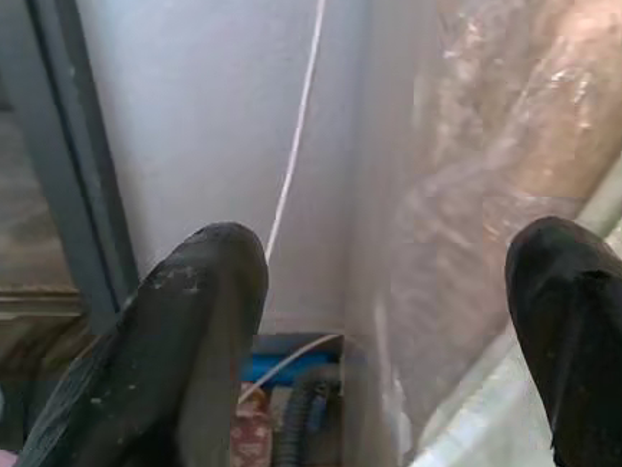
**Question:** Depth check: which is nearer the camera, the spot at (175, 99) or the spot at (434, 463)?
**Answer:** The spot at (434, 463)

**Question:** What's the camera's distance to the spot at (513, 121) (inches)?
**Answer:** Approximately 5.5 inches

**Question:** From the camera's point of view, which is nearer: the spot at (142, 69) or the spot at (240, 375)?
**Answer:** The spot at (240, 375)

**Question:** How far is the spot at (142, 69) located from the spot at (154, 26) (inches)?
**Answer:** Approximately 2.3 inches

